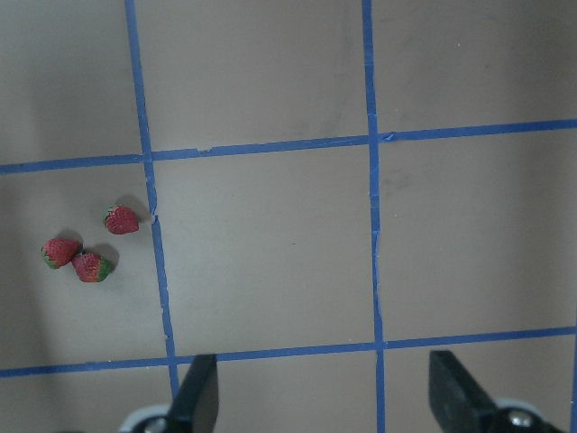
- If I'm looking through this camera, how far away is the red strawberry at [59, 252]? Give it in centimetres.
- Approx. 44.1 centimetres.
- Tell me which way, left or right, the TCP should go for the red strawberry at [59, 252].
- Left.
